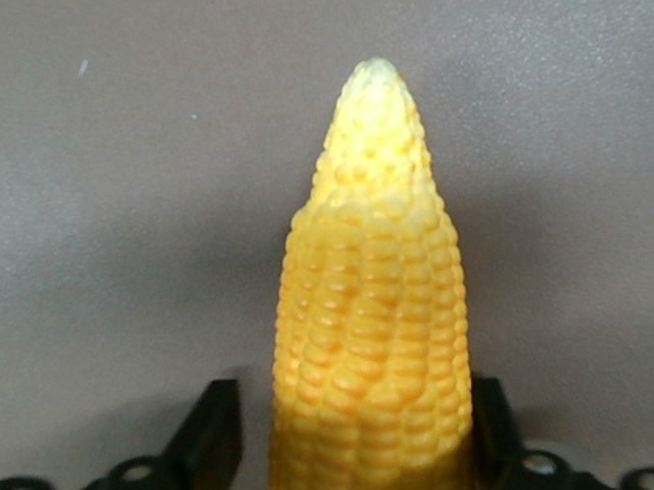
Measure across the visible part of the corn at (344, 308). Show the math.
Real span ~ 4.2 cm
Endpoints: (278, 308), (465, 308)
Apparent span = 465 - 278 = 187 px
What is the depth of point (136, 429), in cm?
16.5
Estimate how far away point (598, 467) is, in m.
0.154
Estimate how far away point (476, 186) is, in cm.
15.3
